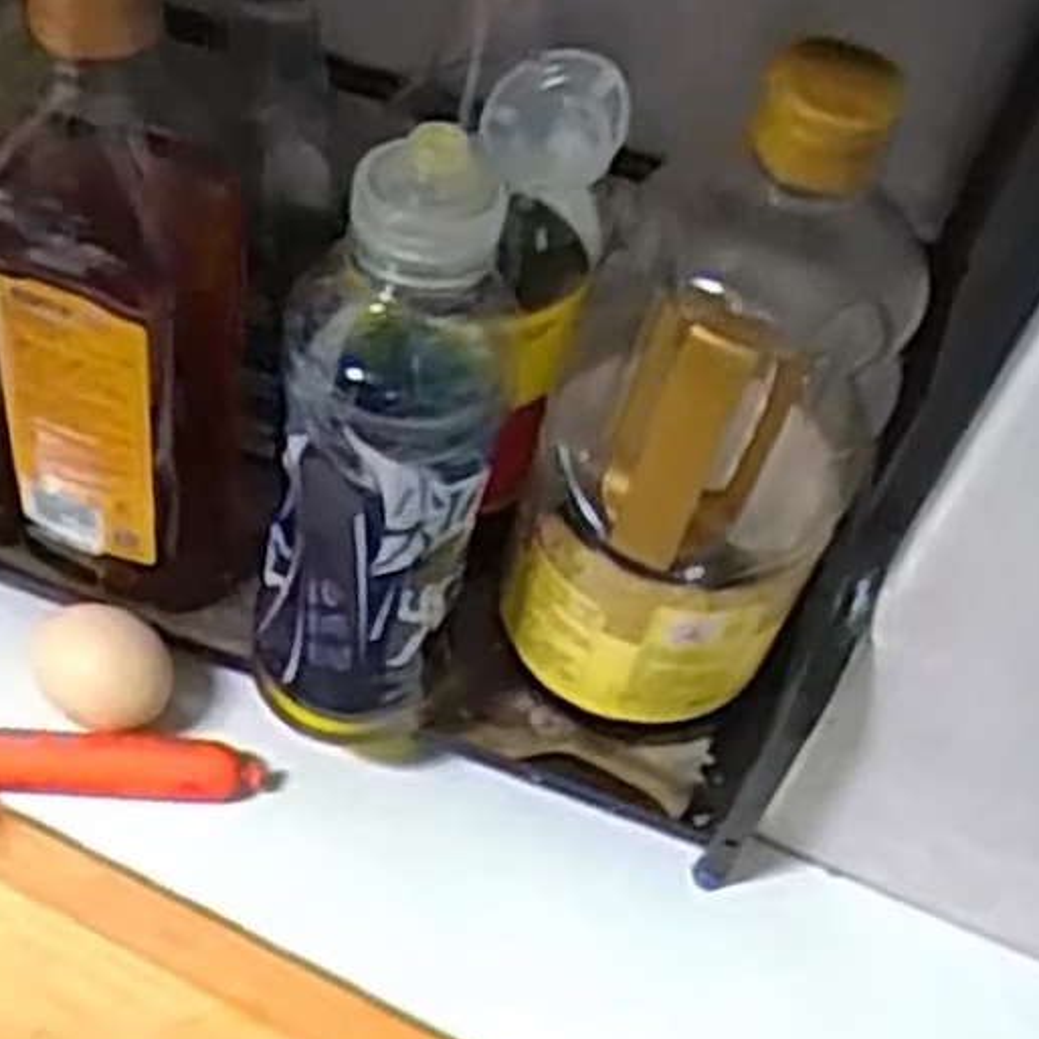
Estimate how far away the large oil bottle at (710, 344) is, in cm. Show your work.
Opposite edges: (852, 46), (602, 727)
True size ≈ 22.2 cm
Size in the image = √((852 − 602)² + (727 − 46)²) = 725 px
Focal length ≈ 1600 px
Depth = focal length × true size / size in the image = 1600 × 22.2 / 725 = 49.0 cm
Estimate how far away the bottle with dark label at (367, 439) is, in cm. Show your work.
Opposite edges: (421, 125), (351, 746)
True size ≈ 19.4 cm
Size in the image = √((421 − 351)² + (746 − 125)²) = 625 px
Depth = focal length × true size / size in the image = 1600 × 19.4 / 625 = 49.7 cm
